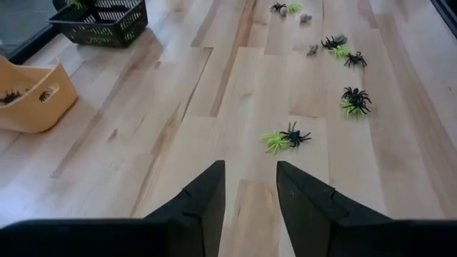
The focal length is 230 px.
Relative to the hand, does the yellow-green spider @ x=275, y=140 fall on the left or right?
I'm going with right.
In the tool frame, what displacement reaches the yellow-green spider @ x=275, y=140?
Move 4.0 cm to the right, 4.4 cm down and 14.3 cm forward.
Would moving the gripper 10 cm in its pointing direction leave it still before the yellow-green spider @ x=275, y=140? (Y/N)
Y
